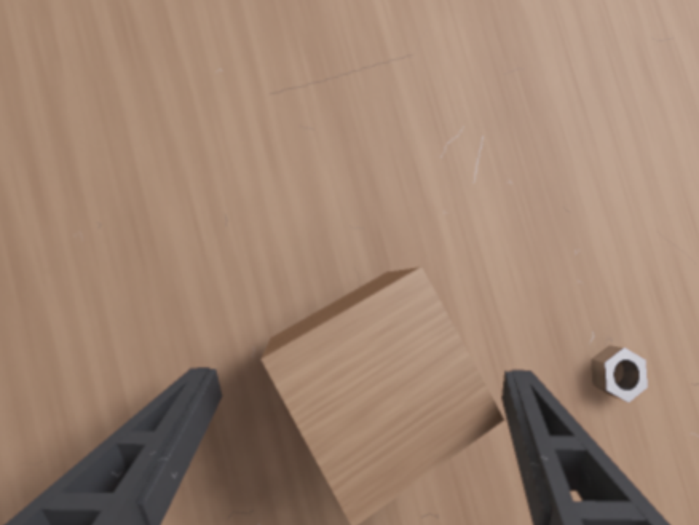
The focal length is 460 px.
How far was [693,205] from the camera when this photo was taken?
137 millimetres

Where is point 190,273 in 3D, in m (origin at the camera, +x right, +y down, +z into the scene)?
(-0.039, 0.002, 0.119)

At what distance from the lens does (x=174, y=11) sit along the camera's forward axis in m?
0.121

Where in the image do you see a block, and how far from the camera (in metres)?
(380, 388), 0.088 metres

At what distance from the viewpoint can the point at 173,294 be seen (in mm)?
118

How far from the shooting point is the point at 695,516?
132mm

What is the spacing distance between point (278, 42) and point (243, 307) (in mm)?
72

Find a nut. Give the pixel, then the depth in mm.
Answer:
(629, 375), 129 mm

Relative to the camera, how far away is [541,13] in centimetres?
13.4

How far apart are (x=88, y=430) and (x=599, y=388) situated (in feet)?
0.436

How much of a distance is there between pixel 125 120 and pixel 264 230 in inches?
1.73

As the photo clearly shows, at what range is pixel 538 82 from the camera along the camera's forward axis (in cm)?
13.3

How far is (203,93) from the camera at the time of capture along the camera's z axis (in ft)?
0.396

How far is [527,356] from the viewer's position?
0.421 ft

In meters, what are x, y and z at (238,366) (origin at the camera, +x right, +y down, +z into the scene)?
(-0.027, 0.025, 0.119)
